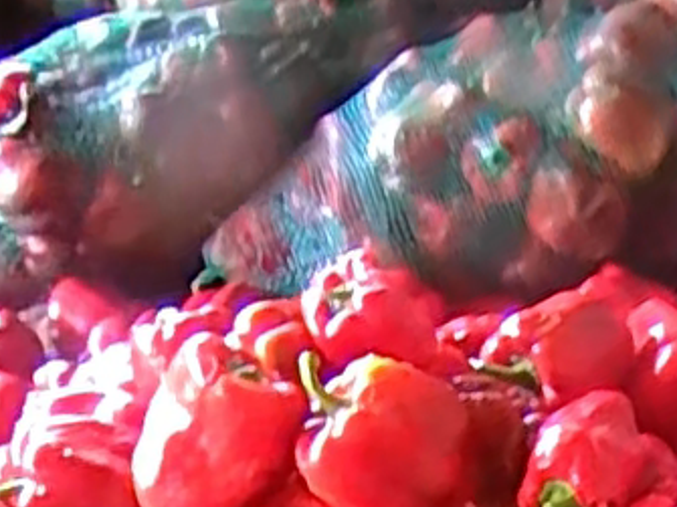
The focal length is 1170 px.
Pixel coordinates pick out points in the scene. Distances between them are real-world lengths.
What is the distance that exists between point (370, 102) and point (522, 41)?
0.645 ft

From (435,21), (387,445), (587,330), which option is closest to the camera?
(387,445)

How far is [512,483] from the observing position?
728 mm

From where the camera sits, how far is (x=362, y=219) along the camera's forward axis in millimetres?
1199

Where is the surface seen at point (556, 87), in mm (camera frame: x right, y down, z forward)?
(212, -162, 1131)

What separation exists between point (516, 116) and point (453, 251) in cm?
16.8

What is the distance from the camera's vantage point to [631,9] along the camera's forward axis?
1.168 m

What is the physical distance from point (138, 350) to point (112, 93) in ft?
1.383

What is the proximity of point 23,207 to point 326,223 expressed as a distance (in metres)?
0.305

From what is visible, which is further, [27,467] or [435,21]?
[435,21]

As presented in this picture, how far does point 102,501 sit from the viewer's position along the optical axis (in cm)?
77.0

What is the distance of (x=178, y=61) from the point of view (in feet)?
4.231

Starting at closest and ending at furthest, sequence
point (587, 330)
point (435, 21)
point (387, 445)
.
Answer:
point (387, 445) < point (587, 330) < point (435, 21)

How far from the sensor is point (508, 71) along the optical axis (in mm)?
1201

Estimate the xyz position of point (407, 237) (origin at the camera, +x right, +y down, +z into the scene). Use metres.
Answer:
(0.071, -0.017, 1.208)

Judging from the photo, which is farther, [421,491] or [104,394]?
[104,394]

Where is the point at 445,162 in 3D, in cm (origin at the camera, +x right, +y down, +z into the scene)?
(10.6, -9.0, 115.6)

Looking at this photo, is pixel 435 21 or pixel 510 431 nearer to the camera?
pixel 510 431

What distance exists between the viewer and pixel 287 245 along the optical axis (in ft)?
3.915

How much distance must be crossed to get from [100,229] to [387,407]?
0.684 metres

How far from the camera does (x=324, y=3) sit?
1.384 metres

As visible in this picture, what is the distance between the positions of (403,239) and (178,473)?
1.751 ft

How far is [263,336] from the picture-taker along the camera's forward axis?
0.807 metres
